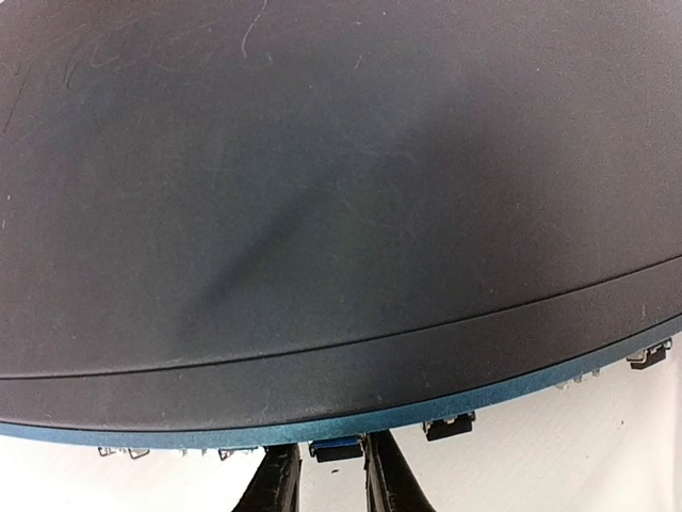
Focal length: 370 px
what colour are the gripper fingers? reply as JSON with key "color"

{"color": "black"}

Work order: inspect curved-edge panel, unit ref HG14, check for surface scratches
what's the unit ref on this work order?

The unit ref is HG14.

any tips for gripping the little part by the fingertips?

Squeeze it lightly from both sides and keep the fingers from knocking the edge above it.

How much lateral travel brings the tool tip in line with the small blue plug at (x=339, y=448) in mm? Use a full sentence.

The horizontal offset in the image from the tool tip to the small blue plug at (x=339, y=448) is 2mm to the right.

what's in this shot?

A big dark, scuffed panel with a curved blue edge fills most of the view, with small connector-like parts along that edge and two black gripper fingers at the bottom against a pale background.

